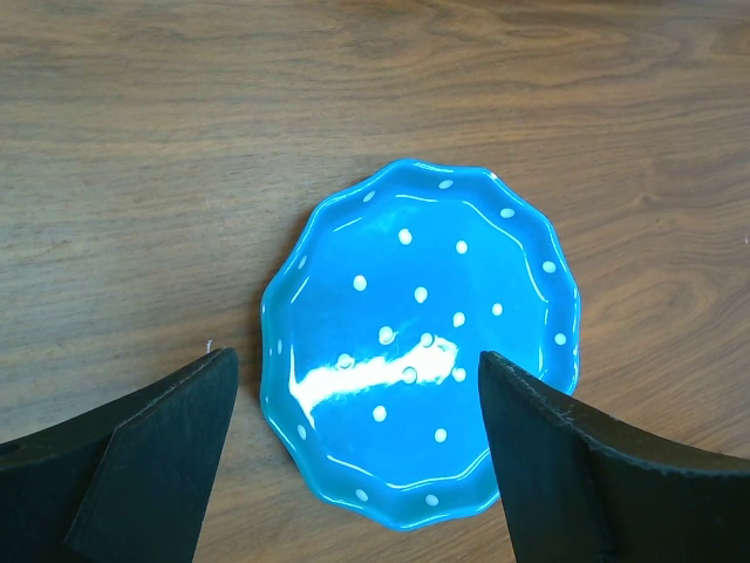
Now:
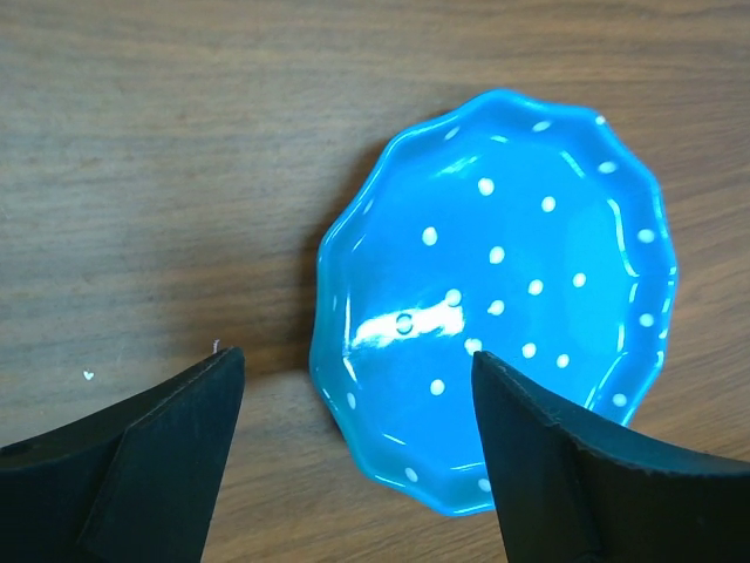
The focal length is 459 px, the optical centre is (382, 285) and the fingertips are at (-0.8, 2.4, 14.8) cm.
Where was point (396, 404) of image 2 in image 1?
[345, 431]
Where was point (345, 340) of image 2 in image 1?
[291, 379]
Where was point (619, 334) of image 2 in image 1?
[539, 354]
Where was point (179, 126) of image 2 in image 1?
[137, 208]
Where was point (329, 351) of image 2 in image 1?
[278, 390]
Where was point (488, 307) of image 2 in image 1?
[418, 340]
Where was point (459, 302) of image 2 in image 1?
[392, 337]
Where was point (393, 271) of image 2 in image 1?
[330, 316]
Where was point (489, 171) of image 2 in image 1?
[406, 224]
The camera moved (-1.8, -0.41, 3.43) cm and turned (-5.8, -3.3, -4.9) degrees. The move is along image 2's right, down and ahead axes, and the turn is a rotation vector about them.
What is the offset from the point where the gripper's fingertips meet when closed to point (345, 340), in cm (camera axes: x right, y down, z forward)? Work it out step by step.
Match in image 1: (291, 379)
Lens distortion: small
With the camera's turn undone = (291, 379) rotated by (5.8, 3.3, 4.9) degrees = (314, 324)
Shift in x = 314 - 345 = -31 px
Pixels from centre = 314 - 382 = -68 px
Depth = (focal length * move right - pixels from centre * move ahead) / shift = (459 * (-1.8) - (-68) * 3.43) / (-31) = (-826.2 - (-233.24)) / (-31) = -592.96 / (-31) = 19.1 cm
Right of the camera = (x - centre x) * depth / focal length = (345 - 382) * 19.1 / 459 = -1.5 cm
Down from the camera = (y - centre y) * depth / focal length = (340 - 285) * 19.1 / 459 = 2.3 cm
Offset = (right, down, depth) - fingertips = (-1.5, 2.3, 19.1) - (-0.8, 2.4, 14.8) = (-0.7, -0.1, 4.3) cm
Is that point where the fingertips would close? no
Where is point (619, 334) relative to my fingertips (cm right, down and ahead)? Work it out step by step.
Match in image 1: (539, 354)
Lens distortion: small
With the camera's turn undone = (539, 354) rotated by (5.8, 3.3, 4.9) degrees = (563, 322)
Shift in x = 563 - 619 = -56 px
Pixels from centre = 563 - 382 = 181 px
Depth = (focal length * move right - pixels from centre * move ahead) / shift = (459 * (-1.8) - 181 * 3.43) / (-56) = (-826.2 - 620.83) / (-56) = -1447.03 / (-56) = 25.8 cm
Right of the camera = (x - centre x) * depth / focal length = (619 - 382) * 25.8 / 459 = 13.3 cm
Down from the camera = (y - centre y) * depth / focal length = (334 - 285) * 25.8 / 459 = 2.8 cm
Offset = (right, down, depth) - fingertips = (13.3, 2.8, 25.8) - (-0.8, 2.4, 14.8) = (14.1, 0.4, 11.0) cm
Is that point where the fingertips would close? no
